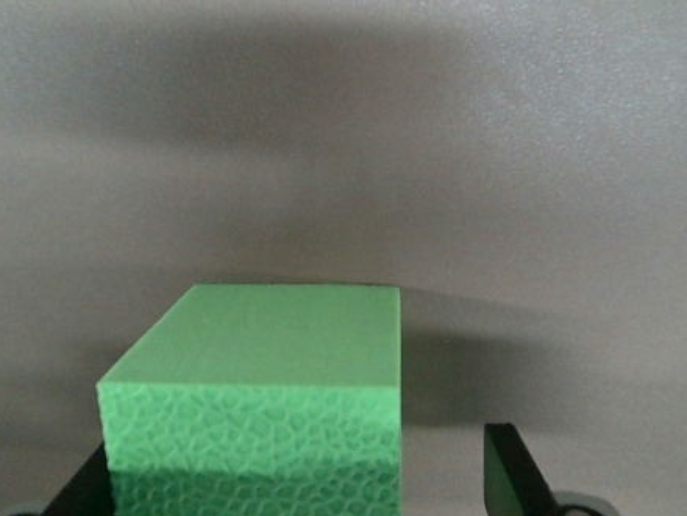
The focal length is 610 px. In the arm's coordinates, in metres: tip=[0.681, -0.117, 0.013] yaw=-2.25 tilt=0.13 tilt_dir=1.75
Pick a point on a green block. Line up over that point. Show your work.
Green block: pixel (261, 465)
Spot straight below the gripper: (316, 435)
Error right in the picture ≈ -0.005 m
Error up in the picture ≈ 0.020 m (measured in the arm's xy plane; from this camera angle, the point appears below the landing spot)
Picture right, in the arm's axes = (cos(yaw), sin(yaw)) = (cos(-2.25), sin(-2.25)) = (-0.628, -0.778)
Picture up, in the arm's axes = (-sin(yaw), cos(yaw)) = (0.778, -0.628)
Move = error right * picture right + error up * picture up = -0.005 * (-0.628, -0.778) + 0.020 * (0.778, -0.628) = (0.019, -0.009) m
Target = tip + move = (0.681, -0.117) + (0.019, -0.009) = (0.700, -0.126) m
Length of the move = sqrt(0.019^2 + (-0.009)^2) = 0.021 m
Lined up before moving (within 0.02 m)? 0.021 >= 0.02, so no
